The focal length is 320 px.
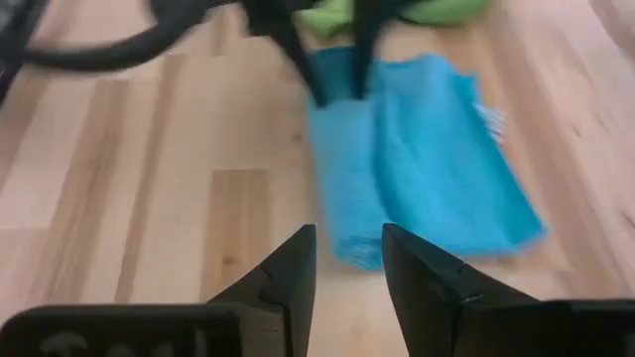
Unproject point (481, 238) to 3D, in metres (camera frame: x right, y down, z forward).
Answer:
(0.097, 0.035, 0.190)

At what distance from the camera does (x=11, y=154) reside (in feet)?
0.637

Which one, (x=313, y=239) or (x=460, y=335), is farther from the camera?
(x=313, y=239)

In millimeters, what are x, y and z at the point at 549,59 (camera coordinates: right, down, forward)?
(199, -104, 275)

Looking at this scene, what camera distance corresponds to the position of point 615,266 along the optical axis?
19.6 cm

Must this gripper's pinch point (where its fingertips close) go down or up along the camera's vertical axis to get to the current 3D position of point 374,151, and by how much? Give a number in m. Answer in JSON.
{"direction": "up", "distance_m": 0.037}

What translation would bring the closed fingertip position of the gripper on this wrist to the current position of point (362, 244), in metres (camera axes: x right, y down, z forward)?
(0.014, 0.017, 0.068)

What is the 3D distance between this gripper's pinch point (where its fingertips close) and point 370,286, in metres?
0.082

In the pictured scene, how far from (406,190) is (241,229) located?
10.0cm

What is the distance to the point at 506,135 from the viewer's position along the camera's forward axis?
0.769ft

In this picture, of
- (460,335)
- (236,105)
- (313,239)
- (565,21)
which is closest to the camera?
(460,335)

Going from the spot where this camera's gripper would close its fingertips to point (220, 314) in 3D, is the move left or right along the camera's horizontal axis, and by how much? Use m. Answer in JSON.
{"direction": "left", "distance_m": 0.021}

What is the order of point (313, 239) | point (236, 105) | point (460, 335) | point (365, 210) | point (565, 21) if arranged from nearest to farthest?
1. point (460, 335)
2. point (313, 239)
3. point (365, 210)
4. point (236, 105)
5. point (565, 21)

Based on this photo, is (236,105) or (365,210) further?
(236,105)

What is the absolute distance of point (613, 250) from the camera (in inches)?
7.91

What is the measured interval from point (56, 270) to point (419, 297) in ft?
0.617

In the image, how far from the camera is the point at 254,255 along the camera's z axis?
0.182 metres

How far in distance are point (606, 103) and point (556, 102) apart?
0.045 meters

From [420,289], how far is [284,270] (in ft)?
0.113

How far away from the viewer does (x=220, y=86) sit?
0.230m

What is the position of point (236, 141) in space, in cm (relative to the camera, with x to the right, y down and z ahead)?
(-5.4, -2.6, 21.2)

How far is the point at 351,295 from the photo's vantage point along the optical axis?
0.175 metres

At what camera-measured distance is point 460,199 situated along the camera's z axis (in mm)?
199

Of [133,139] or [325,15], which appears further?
[325,15]

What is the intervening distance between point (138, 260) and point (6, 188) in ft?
0.301

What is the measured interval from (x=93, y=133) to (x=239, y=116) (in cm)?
9.3

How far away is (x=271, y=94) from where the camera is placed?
0.759ft
